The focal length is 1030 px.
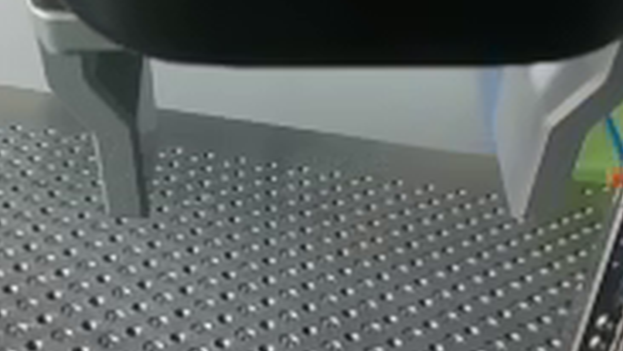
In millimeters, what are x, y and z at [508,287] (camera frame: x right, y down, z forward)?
(104, 59, 555)

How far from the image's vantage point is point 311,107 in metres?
1.174

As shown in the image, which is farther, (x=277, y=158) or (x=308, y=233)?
(x=277, y=158)

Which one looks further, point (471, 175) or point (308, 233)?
point (471, 175)

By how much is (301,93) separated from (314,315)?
0.690m

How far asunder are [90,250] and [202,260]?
0.057m

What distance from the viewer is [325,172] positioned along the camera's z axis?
25.45 inches

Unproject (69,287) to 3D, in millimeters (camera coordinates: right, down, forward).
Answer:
(-113, 53, 479)

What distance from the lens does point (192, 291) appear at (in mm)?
497

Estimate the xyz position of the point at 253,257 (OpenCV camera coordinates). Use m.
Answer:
(-0.030, 0.042, 0.536)

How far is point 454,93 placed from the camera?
1172 mm

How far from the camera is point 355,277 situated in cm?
53.6

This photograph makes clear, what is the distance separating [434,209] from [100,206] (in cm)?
20.1

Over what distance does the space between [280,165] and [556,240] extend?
17.1 cm

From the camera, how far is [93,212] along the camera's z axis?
54.8 cm

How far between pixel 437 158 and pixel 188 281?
252 mm

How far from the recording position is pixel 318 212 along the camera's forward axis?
596 mm

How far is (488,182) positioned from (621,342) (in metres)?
0.375

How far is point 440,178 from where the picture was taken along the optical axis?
671mm

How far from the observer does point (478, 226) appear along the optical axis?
2.014 feet
